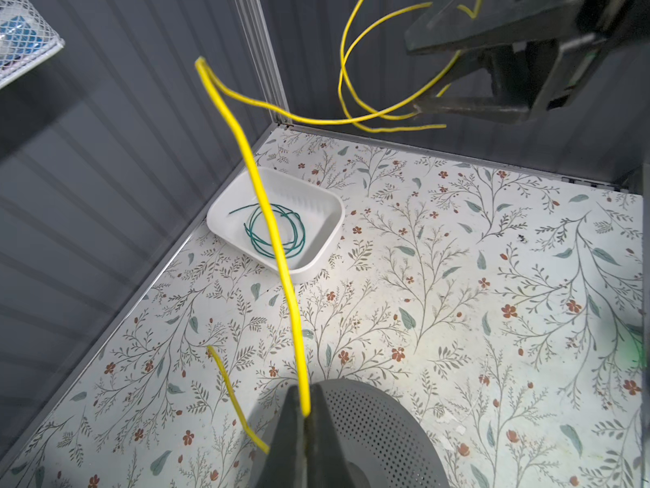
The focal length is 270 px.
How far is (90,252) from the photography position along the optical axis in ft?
1.436

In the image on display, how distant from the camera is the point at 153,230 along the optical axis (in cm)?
53.3

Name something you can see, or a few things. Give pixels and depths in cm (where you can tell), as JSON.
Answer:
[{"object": "white tray", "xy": [316, 259], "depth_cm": 41.3}, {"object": "yellow cable", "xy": [295, 313]}]

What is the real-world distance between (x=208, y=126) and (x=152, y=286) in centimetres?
33.5

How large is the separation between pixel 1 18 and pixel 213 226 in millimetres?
319

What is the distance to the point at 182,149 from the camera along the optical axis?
53.8 cm

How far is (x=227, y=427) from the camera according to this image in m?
0.372

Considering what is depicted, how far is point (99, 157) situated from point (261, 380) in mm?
414

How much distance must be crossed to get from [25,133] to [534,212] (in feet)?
2.460

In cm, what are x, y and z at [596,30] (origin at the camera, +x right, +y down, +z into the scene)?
(14.0, -10.3, 15.4)

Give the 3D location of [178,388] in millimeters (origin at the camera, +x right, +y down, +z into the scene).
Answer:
(-228, 209, 407)

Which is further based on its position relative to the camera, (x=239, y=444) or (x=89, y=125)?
(x=89, y=125)

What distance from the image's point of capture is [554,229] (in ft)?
1.492

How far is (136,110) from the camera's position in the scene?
1.440 ft

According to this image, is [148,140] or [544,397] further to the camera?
[148,140]

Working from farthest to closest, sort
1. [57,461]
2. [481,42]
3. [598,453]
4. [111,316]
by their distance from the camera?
[111,316], [57,461], [598,453], [481,42]

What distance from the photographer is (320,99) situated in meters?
0.672

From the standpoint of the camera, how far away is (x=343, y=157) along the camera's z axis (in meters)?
0.612
